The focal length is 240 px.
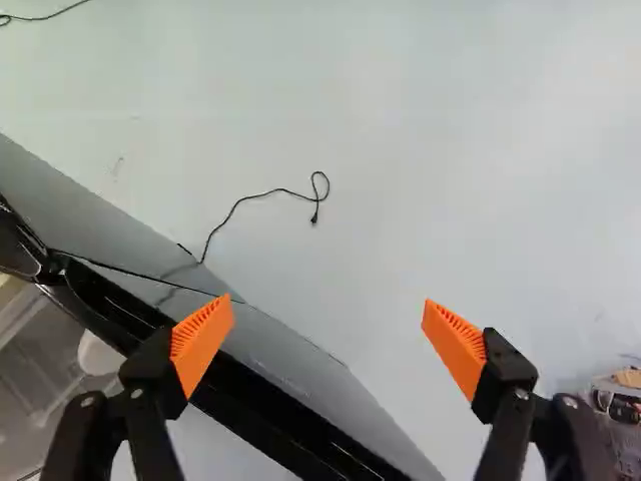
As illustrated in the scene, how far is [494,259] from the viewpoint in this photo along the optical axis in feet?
3.769

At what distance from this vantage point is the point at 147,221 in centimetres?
106.1

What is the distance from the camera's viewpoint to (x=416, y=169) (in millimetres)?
1260

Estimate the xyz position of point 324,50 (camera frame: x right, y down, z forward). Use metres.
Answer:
(-0.034, -1.234, 1.457)

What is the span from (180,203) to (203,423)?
89.2 centimetres

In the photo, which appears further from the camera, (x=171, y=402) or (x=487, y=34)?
(x=487, y=34)

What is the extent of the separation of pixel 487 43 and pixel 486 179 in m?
1.108

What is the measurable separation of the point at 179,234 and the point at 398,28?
188.0 centimetres

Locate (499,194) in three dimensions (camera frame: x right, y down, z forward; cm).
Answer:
(89.3, -29.9, 125.5)

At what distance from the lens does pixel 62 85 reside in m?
1.217

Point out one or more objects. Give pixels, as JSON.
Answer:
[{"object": "thin black cable", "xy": [237, 201]}]

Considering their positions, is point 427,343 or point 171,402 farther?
point 427,343

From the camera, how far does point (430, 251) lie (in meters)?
1.131

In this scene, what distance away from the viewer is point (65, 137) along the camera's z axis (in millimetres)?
1136

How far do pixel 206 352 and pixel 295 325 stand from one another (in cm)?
87.0

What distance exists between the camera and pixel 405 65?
1.478 m

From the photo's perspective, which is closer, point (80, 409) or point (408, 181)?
point (80, 409)

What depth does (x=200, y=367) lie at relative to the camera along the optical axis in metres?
0.136
